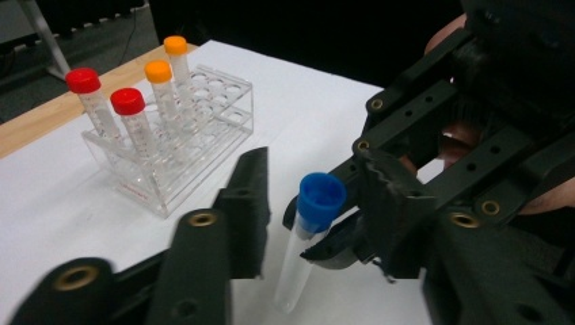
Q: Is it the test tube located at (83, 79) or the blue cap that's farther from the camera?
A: the test tube
